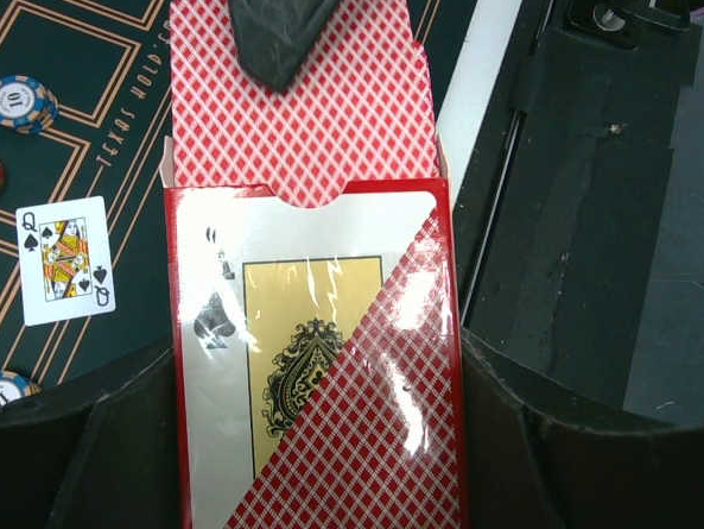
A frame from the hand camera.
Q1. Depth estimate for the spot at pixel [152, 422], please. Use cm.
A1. Roughly 8.9cm from the viewpoint.

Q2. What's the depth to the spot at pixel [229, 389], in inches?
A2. Somewhere near 3.9in.

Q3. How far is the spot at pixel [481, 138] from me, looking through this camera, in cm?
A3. 39.1cm or so.

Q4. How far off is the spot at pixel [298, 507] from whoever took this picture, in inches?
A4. The camera is 3.9in from the spot at pixel [298, 507].

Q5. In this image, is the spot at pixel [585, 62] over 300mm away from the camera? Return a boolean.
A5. True

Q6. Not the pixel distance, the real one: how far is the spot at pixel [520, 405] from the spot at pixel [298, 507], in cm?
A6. ~5.4cm

